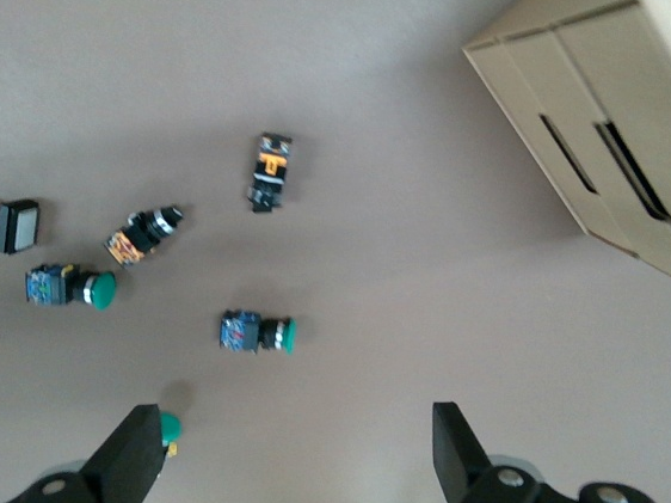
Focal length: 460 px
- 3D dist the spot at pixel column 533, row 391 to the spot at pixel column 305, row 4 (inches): 19.8
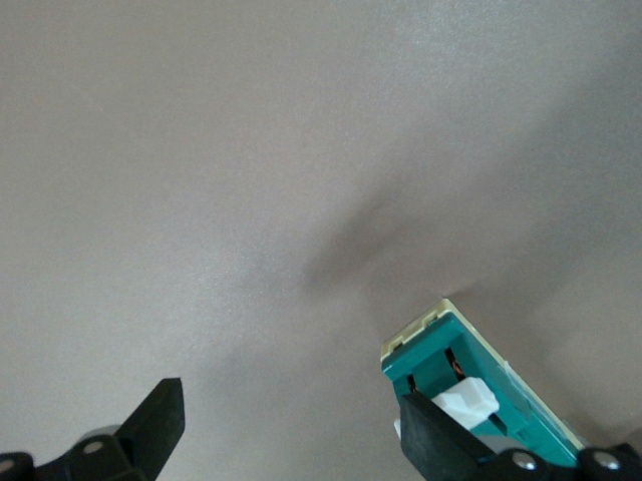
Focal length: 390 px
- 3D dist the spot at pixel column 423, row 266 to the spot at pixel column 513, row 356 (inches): 2.6
